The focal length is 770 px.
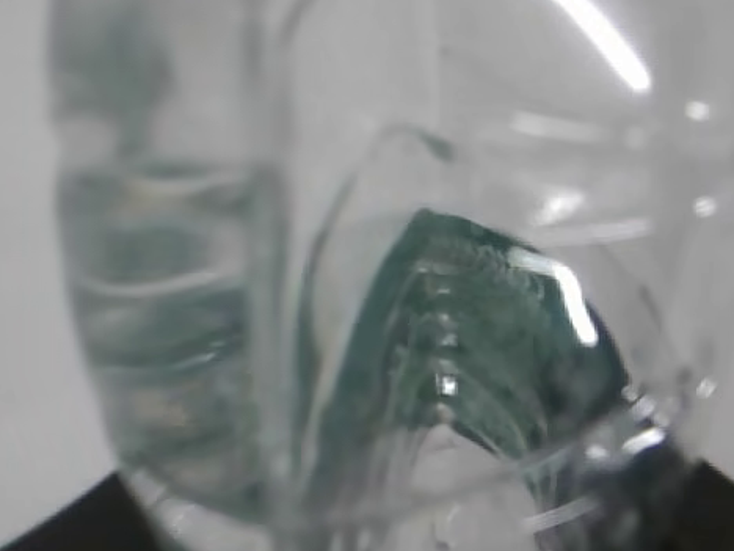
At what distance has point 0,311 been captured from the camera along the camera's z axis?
30.0 cm

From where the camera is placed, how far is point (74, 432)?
358mm

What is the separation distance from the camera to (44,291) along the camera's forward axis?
32.6 cm

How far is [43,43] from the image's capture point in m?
0.312

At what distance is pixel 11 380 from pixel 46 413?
0.101 ft

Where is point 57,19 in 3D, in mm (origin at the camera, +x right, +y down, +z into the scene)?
(-125, -104, 315)

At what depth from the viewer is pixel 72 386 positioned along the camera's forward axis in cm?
35.4

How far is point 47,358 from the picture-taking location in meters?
0.332

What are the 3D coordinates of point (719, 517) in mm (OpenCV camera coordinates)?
(34, 23, 74)

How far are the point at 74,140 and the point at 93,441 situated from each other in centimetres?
14.5

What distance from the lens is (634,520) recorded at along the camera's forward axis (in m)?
0.080

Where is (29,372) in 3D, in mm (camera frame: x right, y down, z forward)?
(-133, 38, 320)

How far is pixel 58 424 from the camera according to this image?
0.346 meters

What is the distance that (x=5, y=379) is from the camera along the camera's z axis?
305mm

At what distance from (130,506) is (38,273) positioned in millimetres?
264
